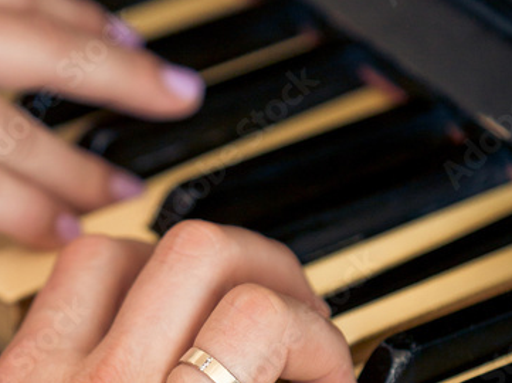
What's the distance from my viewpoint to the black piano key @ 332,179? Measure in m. About 0.535 m
